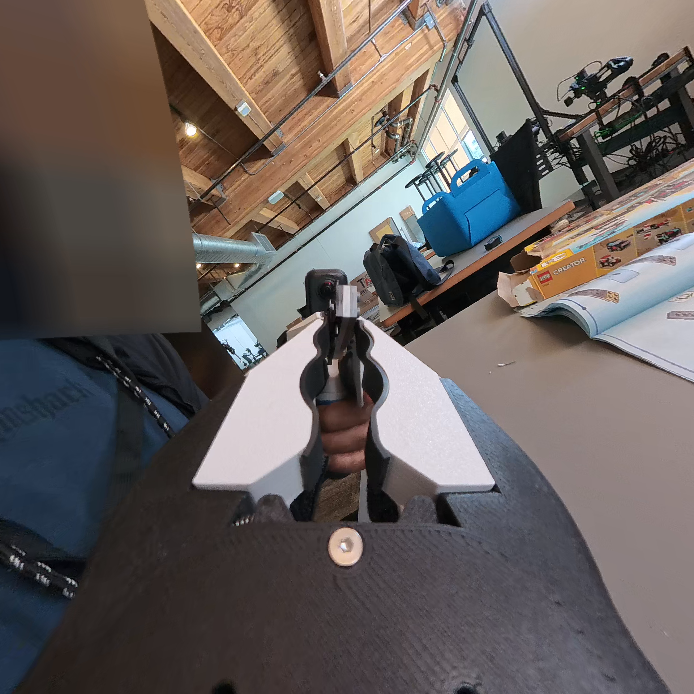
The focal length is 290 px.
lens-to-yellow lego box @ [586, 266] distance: 0.401 m
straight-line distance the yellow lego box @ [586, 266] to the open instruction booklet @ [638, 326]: 0.170 m
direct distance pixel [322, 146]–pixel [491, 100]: 2.410 m
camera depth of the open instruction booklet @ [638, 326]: 0.270 m
